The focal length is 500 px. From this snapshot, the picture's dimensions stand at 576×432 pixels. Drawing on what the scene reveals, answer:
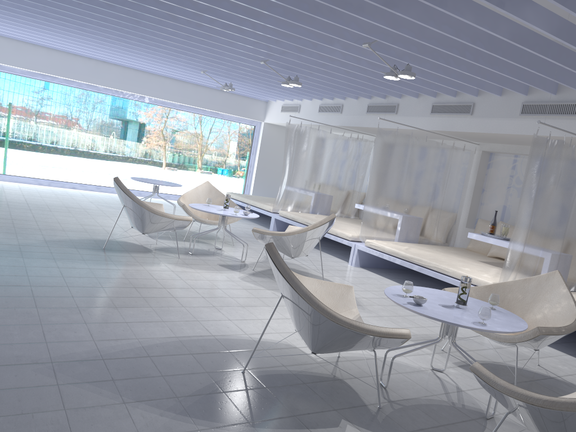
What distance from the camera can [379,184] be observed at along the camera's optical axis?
6653 millimetres

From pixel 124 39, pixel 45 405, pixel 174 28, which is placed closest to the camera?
pixel 45 405

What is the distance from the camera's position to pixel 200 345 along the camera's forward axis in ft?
10.1

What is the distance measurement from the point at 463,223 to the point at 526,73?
9.57 ft

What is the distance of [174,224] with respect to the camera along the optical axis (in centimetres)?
517

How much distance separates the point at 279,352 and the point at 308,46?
352 centimetres

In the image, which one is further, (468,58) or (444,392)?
(468,58)

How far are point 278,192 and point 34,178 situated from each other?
4.55m

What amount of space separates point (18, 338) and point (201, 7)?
3.40 m

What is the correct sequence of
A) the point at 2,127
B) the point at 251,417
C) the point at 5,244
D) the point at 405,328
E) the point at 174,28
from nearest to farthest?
1. the point at 251,417
2. the point at 405,328
3. the point at 5,244
4. the point at 174,28
5. the point at 2,127

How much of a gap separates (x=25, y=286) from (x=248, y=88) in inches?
270

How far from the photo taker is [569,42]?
12.4 feet

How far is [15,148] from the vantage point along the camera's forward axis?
407 inches

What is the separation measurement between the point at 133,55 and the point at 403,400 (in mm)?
7213

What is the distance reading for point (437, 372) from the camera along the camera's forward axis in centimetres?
334

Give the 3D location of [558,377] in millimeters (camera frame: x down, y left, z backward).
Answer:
(1186, -1994, -3672)

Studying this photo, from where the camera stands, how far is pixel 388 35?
15.2ft

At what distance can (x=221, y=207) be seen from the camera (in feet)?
19.6

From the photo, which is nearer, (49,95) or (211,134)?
(49,95)

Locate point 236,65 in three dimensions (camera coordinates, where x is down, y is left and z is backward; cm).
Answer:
(-219, 75, -725)

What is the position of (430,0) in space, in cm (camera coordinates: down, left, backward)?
(-149, -99, -346)

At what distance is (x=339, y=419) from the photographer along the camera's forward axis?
8.09 feet

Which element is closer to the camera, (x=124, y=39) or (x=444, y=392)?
(x=444, y=392)
